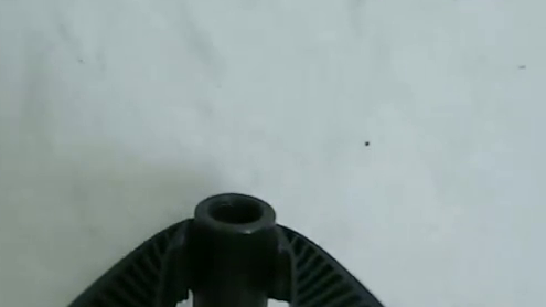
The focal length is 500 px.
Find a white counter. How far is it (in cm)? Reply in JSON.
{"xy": [392, 38], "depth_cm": 15.4}
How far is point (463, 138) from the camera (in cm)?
16.1
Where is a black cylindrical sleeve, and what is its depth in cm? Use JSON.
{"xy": [234, 286], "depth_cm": 12.1}
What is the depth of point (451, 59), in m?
0.16
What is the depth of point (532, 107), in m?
0.16
